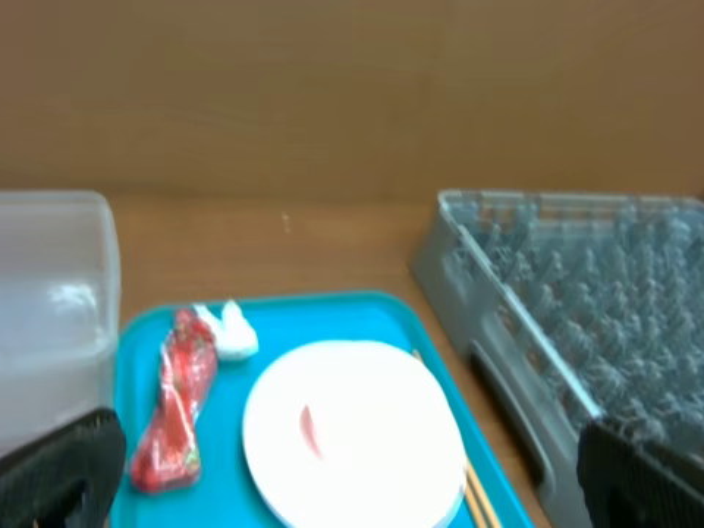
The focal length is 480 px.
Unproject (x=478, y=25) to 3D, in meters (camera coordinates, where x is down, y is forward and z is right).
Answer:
(-0.290, 0.578, 0.154)

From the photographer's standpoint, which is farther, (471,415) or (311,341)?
(311,341)

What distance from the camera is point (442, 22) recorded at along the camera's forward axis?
0.565 metres

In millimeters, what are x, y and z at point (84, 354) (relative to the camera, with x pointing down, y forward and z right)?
(59, 309, -175)

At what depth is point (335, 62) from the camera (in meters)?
0.565

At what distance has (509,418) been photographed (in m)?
0.470

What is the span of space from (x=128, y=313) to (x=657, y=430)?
545 millimetres

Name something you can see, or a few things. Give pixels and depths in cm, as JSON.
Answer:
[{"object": "grey dishwasher rack", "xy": [646, 323], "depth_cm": 59.7}, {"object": "crumpled white paper", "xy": [232, 330], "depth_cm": 42.7}, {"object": "chopsticks", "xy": [477, 496], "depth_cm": 40.0}, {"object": "teal tray", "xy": [389, 314], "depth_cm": 54.0}, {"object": "white plate", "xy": [367, 396], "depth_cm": 42.8}, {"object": "red wrapper", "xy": [178, 404], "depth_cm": 36.7}]

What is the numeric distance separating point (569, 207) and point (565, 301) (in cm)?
14.8

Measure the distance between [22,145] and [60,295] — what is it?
209mm

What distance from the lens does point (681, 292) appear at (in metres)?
0.647

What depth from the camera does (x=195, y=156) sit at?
604 millimetres

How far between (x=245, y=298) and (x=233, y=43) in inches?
11.08

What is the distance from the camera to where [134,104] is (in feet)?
1.782

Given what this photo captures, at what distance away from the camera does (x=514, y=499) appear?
395mm

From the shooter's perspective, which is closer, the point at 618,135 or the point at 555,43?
the point at 555,43

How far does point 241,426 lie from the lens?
402mm

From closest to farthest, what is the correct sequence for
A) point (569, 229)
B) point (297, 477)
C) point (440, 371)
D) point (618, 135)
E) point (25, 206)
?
point (297, 477) < point (25, 206) < point (440, 371) < point (569, 229) < point (618, 135)
